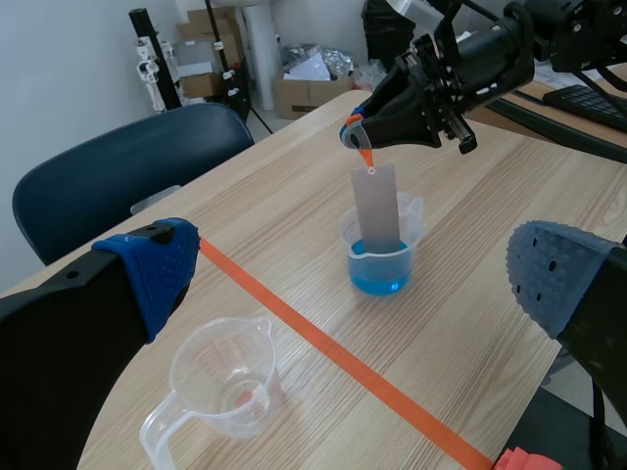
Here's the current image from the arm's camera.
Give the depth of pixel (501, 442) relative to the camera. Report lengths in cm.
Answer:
34.2
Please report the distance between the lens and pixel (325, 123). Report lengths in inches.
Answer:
30.9
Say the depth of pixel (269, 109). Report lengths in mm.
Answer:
2170
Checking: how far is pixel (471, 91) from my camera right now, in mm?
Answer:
302
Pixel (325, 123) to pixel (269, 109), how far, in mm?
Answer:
1502
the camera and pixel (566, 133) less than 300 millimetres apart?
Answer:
no
